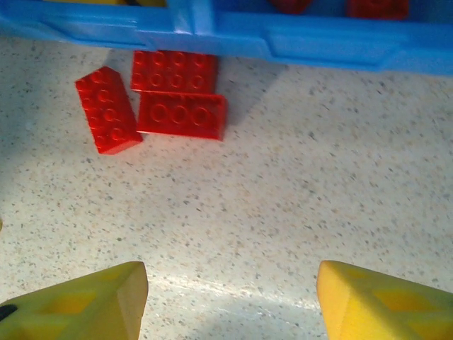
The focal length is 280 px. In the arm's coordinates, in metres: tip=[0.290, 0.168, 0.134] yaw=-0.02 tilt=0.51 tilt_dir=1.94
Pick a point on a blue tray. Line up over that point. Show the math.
Blue tray: at (318, 42)
Going straight down, the gripper lands at: (263, 218)
Gap right in the picture: about 0.036 m
Gap up in the picture: about 0.108 m
Picture right, in the arm's axes = (cos(yaw), sin(yaw)) = (cos(-0.02), sin(-0.02)) = (1.000, -0.020)
Picture up, in the arm's axes = (-sin(yaw), cos(yaw)) = (0.020, 1.000)
Move = gap right * picture right + gap up * picture up = 0.036 * (1.000, -0.020) + 0.108 * (0.020, 1.000) = (0.038, 0.107) m
Target = tip + move = (0.290, 0.168) + (0.038, 0.107) = (0.328, 0.275) m
Distance to move = sqrt(0.038^2 + 0.107^2) = 0.114 m
Lined up to begin with (within 0.02 m)? 0.114 >= 0.02, so no
